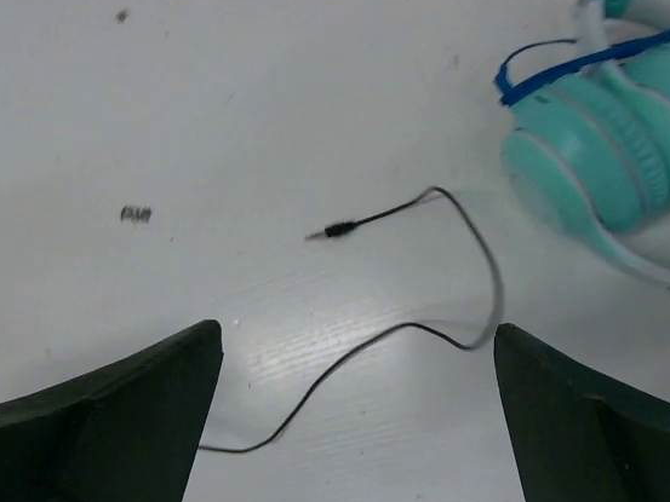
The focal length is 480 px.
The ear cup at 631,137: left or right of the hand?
right
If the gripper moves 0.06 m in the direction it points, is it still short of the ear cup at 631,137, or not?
yes
